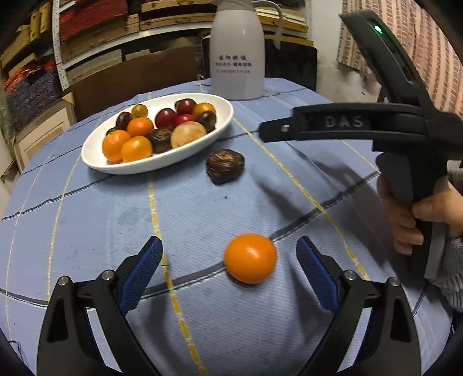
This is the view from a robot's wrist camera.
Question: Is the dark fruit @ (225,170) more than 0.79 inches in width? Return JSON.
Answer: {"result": true}

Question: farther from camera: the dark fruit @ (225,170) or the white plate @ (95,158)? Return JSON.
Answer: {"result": "white plate"}

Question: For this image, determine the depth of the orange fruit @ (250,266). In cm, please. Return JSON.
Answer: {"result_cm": 10.5}

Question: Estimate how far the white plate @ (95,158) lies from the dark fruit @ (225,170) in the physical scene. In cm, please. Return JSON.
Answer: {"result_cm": 20.5}

